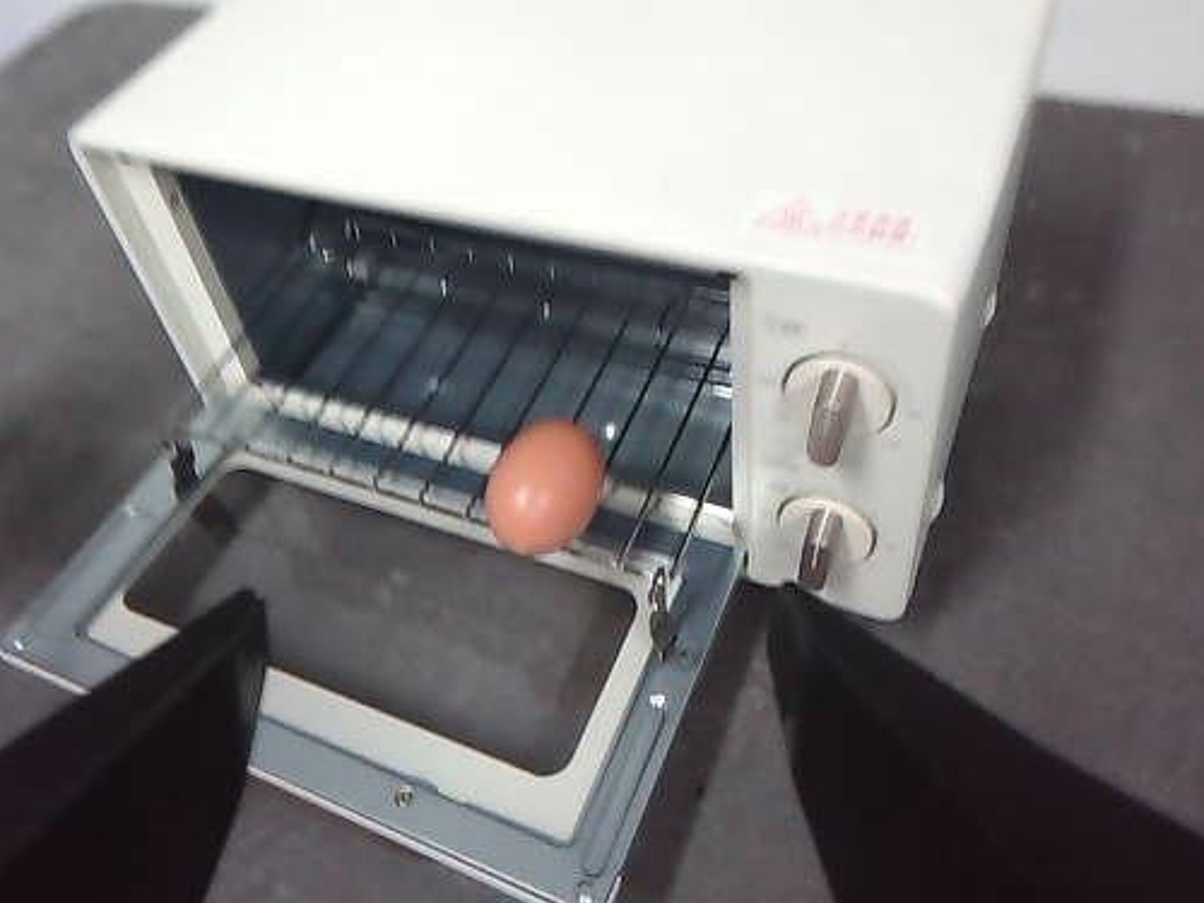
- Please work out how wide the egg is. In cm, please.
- 4.4 centimetres
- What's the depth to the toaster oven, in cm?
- 39.3 centimetres
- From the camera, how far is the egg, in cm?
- 43.3 centimetres
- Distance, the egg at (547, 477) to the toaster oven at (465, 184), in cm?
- 12.2 centimetres
